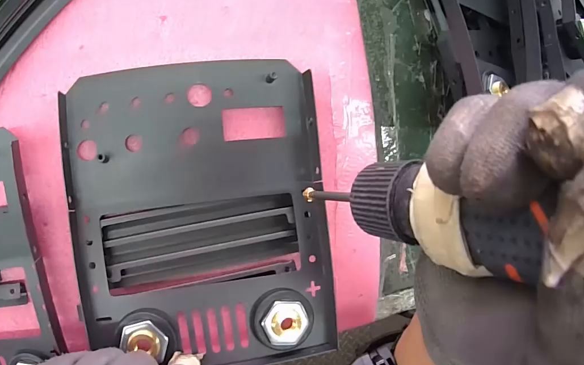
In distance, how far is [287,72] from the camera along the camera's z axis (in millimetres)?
221

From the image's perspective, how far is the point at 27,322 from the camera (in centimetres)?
17.2

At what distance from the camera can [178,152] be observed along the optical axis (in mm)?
202

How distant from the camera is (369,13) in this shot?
248mm

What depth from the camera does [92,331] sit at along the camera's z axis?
167mm

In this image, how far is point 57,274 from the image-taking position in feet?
0.597

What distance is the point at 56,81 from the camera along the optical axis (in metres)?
0.174

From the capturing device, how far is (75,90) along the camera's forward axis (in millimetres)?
177
